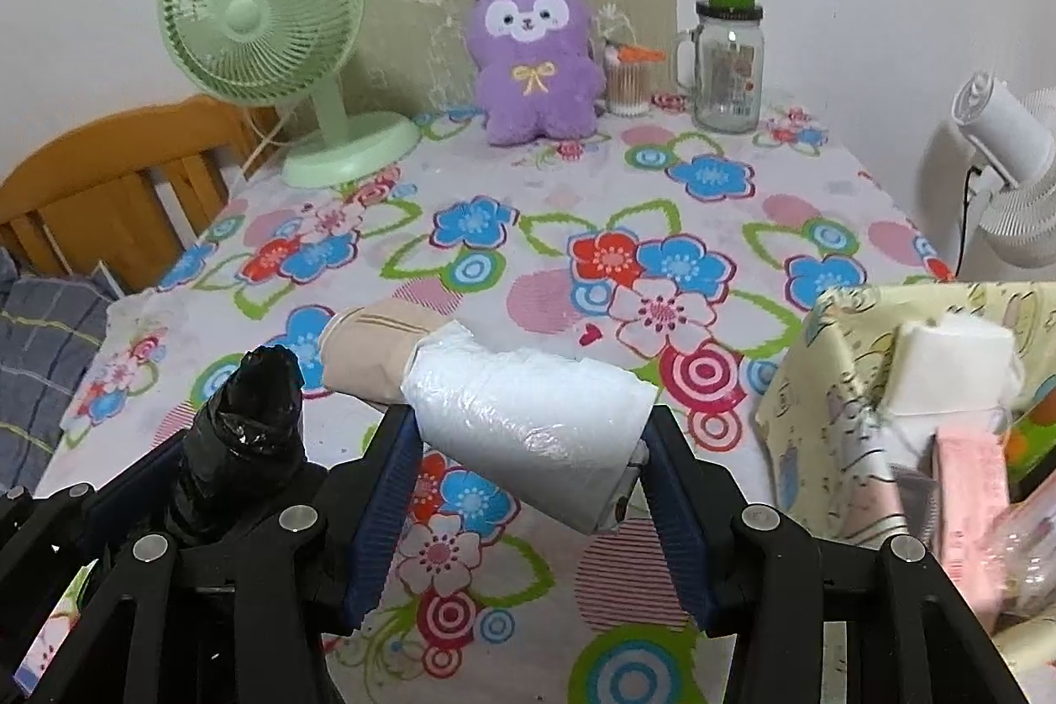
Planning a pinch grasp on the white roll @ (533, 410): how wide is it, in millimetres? 32 mm wide.
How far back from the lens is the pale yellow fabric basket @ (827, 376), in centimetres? Around 15.9 cm.
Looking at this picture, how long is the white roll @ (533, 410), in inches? It measures roughly 2.2 in.
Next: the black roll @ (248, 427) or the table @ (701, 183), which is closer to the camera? Looks like the black roll.
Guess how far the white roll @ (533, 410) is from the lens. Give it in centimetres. 10.8 cm from the camera.
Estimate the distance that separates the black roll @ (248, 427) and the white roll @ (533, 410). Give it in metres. Estimated: 0.066 m.
